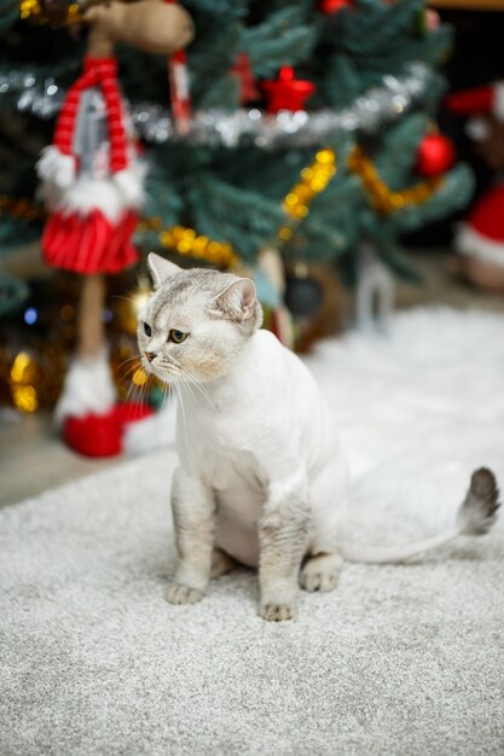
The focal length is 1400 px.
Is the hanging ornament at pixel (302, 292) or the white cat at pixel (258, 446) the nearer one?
The white cat
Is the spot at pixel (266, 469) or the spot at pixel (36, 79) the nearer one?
The spot at pixel (266, 469)
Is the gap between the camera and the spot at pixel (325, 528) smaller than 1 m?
No
